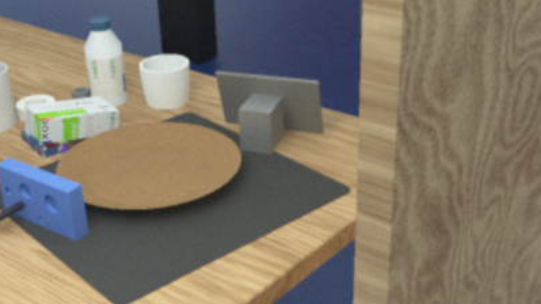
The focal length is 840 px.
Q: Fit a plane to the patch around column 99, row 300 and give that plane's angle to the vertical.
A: 88 degrees
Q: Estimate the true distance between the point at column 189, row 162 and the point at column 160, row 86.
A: 19.0 centimetres
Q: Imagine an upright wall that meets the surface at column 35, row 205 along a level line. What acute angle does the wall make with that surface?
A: 1 degree
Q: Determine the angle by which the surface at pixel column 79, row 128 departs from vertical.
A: 0 degrees
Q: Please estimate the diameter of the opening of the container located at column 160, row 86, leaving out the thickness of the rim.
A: 6.5 centimetres
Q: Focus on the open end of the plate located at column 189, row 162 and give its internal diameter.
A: 23.0 centimetres
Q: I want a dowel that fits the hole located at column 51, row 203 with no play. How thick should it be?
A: 2.3 centimetres
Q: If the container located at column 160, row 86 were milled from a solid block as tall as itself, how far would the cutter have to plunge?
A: 5.3 centimetres
